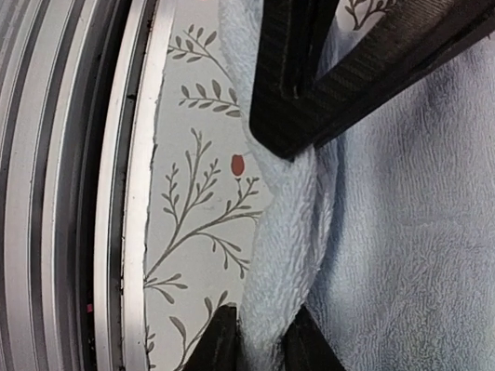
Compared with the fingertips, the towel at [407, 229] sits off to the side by 56 mm right.
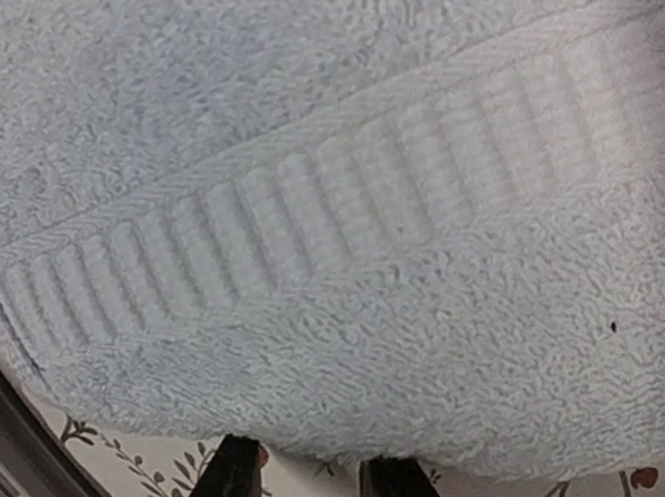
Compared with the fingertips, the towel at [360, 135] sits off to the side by 6 mm right.
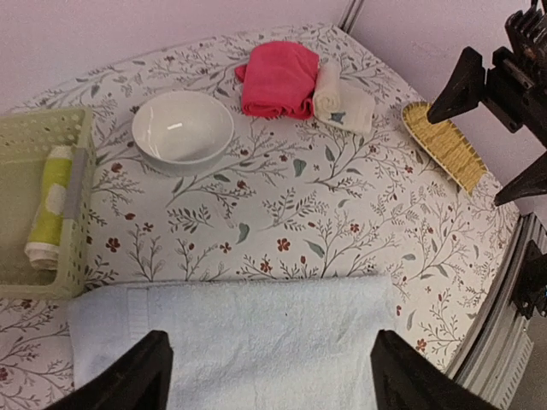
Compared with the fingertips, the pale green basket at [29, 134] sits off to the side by 302 mm left.
